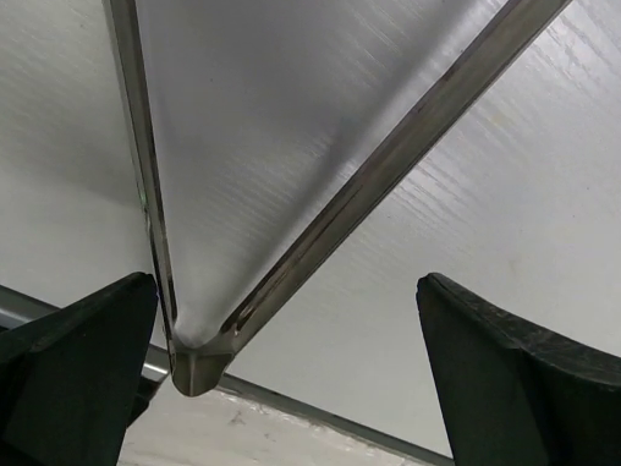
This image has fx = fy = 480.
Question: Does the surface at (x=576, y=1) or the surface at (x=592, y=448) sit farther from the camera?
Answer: The surface at (x=576, y=1)

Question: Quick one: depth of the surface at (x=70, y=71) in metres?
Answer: 0.134 m

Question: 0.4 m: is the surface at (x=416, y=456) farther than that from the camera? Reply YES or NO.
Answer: NO

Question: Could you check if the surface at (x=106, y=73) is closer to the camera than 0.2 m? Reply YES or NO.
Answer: YES

